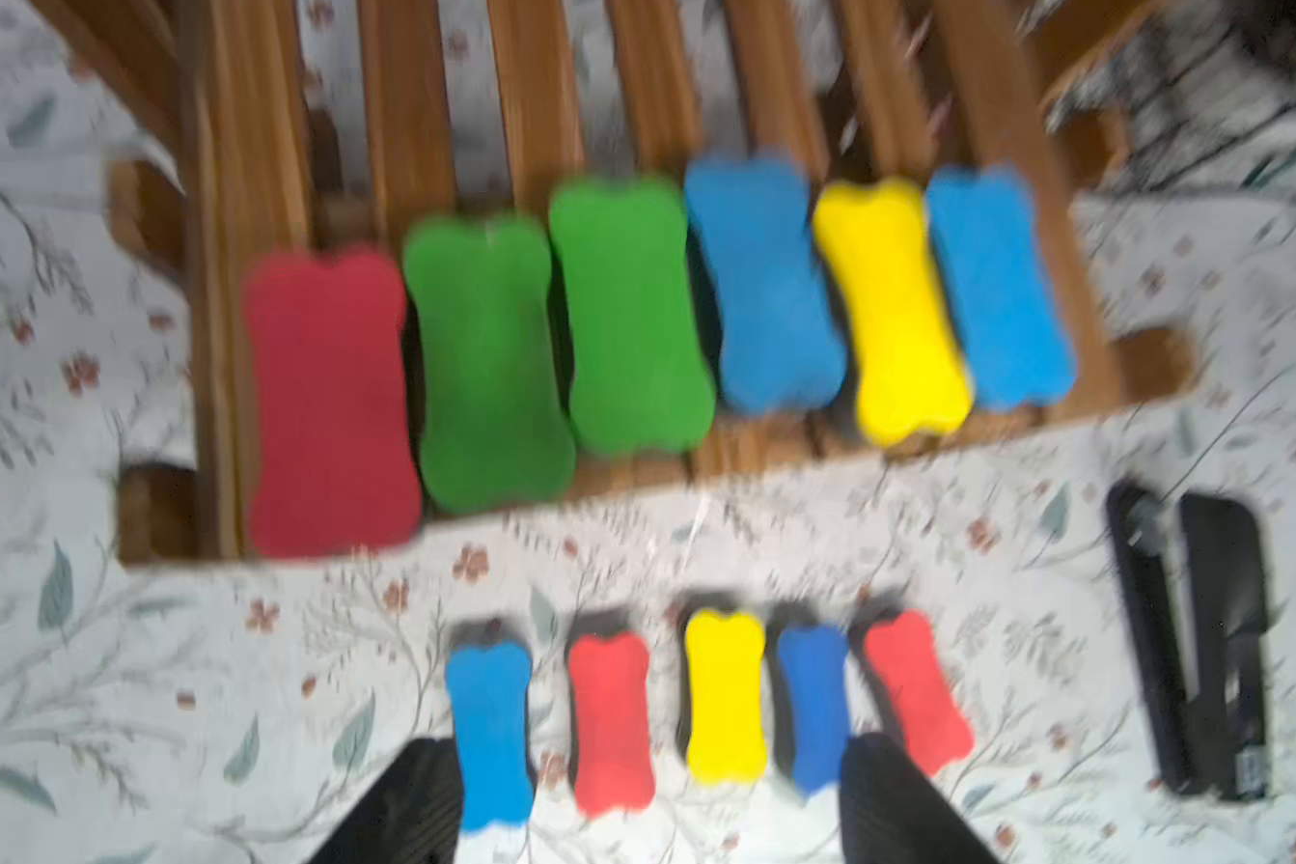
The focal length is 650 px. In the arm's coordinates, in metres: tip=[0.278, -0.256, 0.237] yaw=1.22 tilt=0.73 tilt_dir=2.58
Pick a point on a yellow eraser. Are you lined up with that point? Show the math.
Yellow eraser: at (868, 220)
Where the gripper would land if lowered vertically: (554, 631)
Gap right in the image: about 0.076 m
Gap up in the image: about 0.117 m
Image right, in the arm's axes = (cos(yaw), sin(yaw)) = (cos(1.22), sin(1.22)) = (0.344, 0.939)
Image up, in the arm's axes = (-sin(yaw), cos(yaw)) = (-0.939, 0.344)
Move = gap right * image right + gap up * image up = 0.076 * (0.344, 0.939) + 0.117 * (-0.939, 0.344) = (-0.084, 0.112) m
New position = tip + move = (0.278, -0.256) + (-0.084, 0.112) = (0.194, -0.144) m
Distance to move = sqrt((-0.084)^2 + 0.112^2) = 0.140 m
Lined up (within 0.02 m)? 0.140 >= 0.02, so no
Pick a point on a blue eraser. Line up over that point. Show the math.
Blue eraser: at (747, 200)
Where the gripper would land if lowered vertically: (554, 631)
Gap right in the image: about 0.039 m
Gap up in the image: about 0.120 m
Image right, in the arm's axes = (cos(yaw), sin(yaw)) = (cos(1.22), sin(1.22)) = (0.344, 0.939)
Image up, in the arm's axes = (-sin(yaw), cos(yaw)) = (-0.939, 0.344)
Move = gap right * image right + gap up * image up = 0.039 * (0.344, 0.939) + 0.120 * (-0.939, 0.344) = (-0.099, 0.078) m
New position = tip + move = (0.278, -0.256) + (-0.099, 0.078) = (0.179, -0.178) m
Distance to move = sqrt((-0.099)^2 + 0.078^2) = 0.126 m
Lined up before moving (within 0.02 m)? 0.126 >= 0.02, so no
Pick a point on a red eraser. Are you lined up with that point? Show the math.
Red eraser: at (322, 309)
Where the gripper would land if lowered vertically: (554, 631)
Gap right in the image: about -0.068 m
Gap up in the image: about 0.084 m
Image right, in the arm's axes = (cos(yaw), sin(yaw)) = (cos(1.22), sin(1.22)) = (0.344, 0.939)
Image up, in the arm's axes = (-sin(yaw), cos(yaw)) = (-0.939, 0.344)
Move = gap right * image right + gap up * image up = -0.068 * (0.344, 0.939) + 0.084 * (-0.939, 0.344) = (-0.102, -0.035) m
New position = tip + move = (0.278, -0.256) + (-0.102, -0.035) = (0.176, -0.291) m
Distance to move = sqrt((-0.102)^2 + (-0.035)^2) = 0.108 m
Lined up (within 0.02 m)? 0.108 >= 0.02, so no
